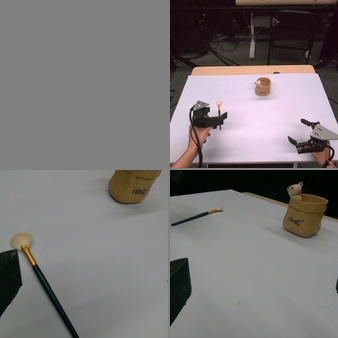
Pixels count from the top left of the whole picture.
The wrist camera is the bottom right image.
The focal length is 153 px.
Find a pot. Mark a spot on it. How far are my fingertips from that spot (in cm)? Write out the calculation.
Where the fingertips would meet: pixel (262, 262), depth ≈ 11.2 cm
Pot: pixel (305, 213), depth ≈ 30.9 cm
Forward = object depth - fingertip depth = 30.9 - 11.2 = 19.7 cm
Right of the fingertips ≈ 10.3 cm
Down from the fingertips ≈ -8.8 cm
Total distance = √(forward² + right² + down²) = √(19.7² + 10.3² + (-8.8)²) = 23.9 cm
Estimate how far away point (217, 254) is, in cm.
27.0
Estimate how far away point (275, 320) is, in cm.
16.8
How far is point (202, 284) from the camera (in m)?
0.21
